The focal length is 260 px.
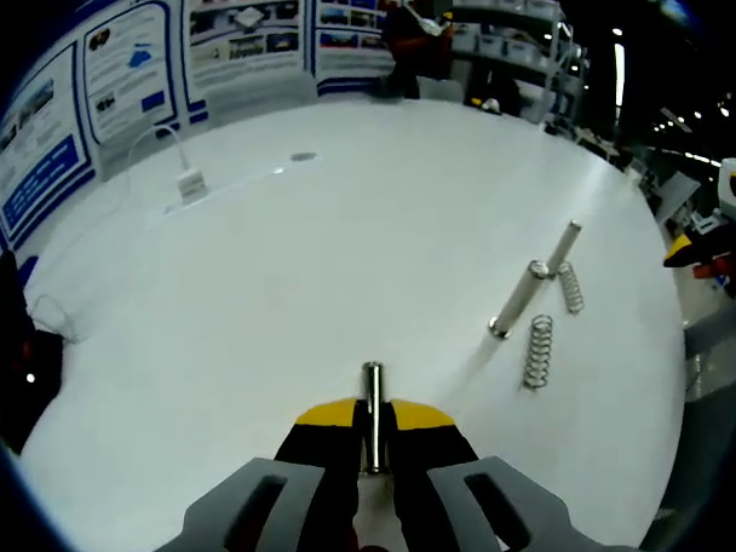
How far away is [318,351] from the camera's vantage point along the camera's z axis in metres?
0.14

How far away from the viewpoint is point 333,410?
8.8cm

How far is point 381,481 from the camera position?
91 millimetres

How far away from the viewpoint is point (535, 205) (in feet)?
0.93

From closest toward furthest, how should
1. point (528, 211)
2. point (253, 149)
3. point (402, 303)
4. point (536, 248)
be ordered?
point (402, 303)
point (536, 248)
point (528, 211)
point (253, 149)

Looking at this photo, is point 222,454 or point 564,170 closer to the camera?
point 222,454

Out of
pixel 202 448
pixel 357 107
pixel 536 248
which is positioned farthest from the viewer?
pixel 357 107

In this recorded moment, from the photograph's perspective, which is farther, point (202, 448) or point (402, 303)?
point (402, 303)

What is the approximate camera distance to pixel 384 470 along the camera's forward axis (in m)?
0.09

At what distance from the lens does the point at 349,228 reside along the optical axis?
0.22 meters

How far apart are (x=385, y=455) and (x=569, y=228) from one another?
199mm

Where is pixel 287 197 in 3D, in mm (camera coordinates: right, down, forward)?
(-88, -85, 261)

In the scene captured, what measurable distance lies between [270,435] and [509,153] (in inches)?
24.06

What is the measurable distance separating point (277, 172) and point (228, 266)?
0.606ft

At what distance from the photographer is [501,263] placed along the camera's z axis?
197mm

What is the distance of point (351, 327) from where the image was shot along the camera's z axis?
5.97 inches

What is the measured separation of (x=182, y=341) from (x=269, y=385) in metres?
0.07

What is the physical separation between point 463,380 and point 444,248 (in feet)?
0.37

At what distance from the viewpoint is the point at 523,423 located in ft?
0.35

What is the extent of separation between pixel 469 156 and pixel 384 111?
0.44 meters

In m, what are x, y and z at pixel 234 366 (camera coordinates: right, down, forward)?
(-0.078, 0.052, 0.129)

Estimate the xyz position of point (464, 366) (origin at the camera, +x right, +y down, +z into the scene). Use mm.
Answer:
(55, 52, 134)

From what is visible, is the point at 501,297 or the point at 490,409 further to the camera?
the point at 501,297
